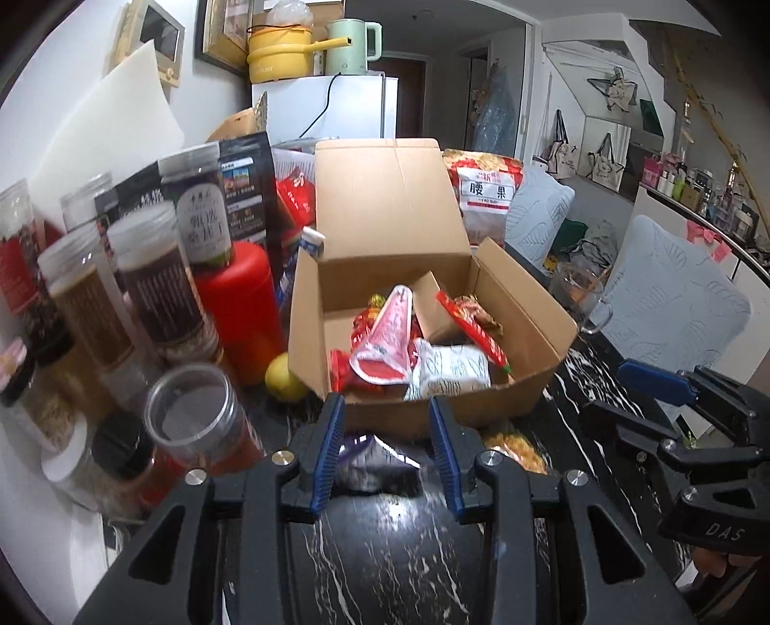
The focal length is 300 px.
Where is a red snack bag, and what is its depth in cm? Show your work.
Position in the image: (471, 328)
Edges: (438, 292), (510, 370)
Size in pixels = √((510 - 438)² + (370 - 292)²) = 106 px
Actual size ≈ 12.6 cm
Distance from the camera = focal length × actual size / size in pixels = 300 × 12.6 / 106 = 35.7 cm
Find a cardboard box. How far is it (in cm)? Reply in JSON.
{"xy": [386, 205], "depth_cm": 42.9}
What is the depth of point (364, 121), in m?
0.857
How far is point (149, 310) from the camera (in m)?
0.169
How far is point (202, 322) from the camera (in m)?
0.215
